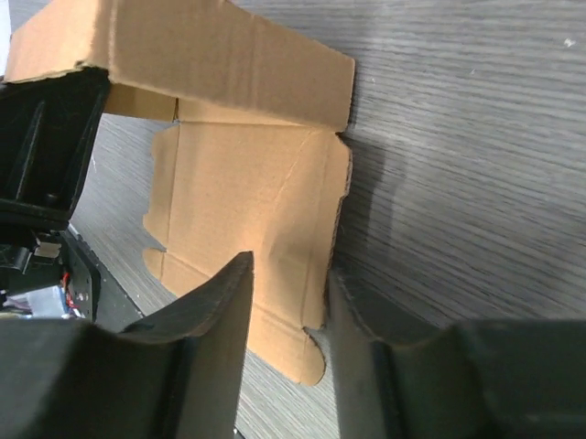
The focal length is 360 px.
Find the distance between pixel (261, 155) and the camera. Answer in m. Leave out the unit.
0.159
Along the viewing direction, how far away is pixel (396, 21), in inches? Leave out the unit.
4.7
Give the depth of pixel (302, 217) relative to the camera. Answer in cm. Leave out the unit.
14.4
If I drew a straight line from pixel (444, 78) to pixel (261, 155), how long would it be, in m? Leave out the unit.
0.080
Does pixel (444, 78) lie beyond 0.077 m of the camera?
yes
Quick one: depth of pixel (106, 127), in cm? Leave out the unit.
30.5
